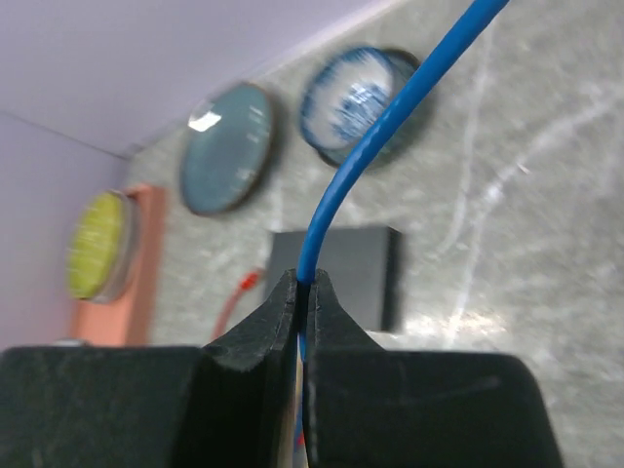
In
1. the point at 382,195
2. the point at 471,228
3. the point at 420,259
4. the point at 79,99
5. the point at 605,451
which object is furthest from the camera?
the point at 79,99

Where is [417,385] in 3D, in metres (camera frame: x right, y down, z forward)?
(0.008, 0.013, 0.032)

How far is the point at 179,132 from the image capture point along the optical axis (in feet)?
2.417

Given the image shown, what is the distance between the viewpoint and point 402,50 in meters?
0.425

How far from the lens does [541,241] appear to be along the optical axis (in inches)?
12.04

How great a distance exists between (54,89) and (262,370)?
809mm

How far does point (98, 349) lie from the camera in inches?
1.35

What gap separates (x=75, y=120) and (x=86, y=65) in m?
0.182

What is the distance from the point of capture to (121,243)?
625mm

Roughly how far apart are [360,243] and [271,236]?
0.127 meters

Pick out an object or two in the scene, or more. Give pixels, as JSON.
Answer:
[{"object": "thin blue cable", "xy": [389, 117]}]

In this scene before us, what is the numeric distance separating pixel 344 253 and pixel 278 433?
1.072 feet

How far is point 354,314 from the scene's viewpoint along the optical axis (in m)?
0.365

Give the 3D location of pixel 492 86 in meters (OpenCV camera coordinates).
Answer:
(0.166, -0.140, 0.364)

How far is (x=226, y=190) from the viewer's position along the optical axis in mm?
567

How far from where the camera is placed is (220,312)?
1.721 ft

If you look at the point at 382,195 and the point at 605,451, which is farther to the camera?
the point at 382,195

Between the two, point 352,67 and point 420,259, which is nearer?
point 420,259
